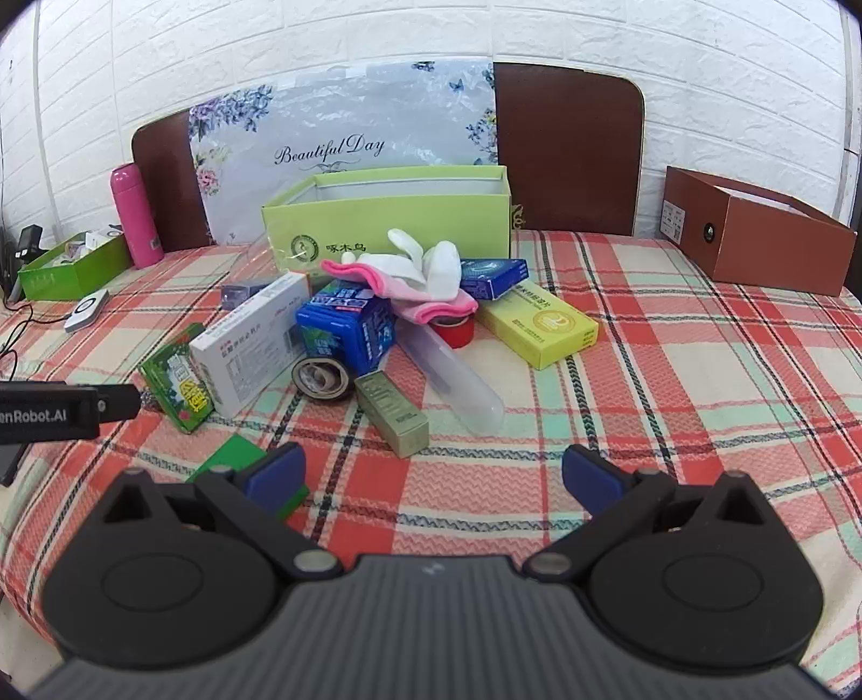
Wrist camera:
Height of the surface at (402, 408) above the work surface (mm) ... 21
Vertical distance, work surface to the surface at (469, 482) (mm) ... 0
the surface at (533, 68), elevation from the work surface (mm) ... 233
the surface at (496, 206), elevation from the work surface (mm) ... 79
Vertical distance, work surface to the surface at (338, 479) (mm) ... 0
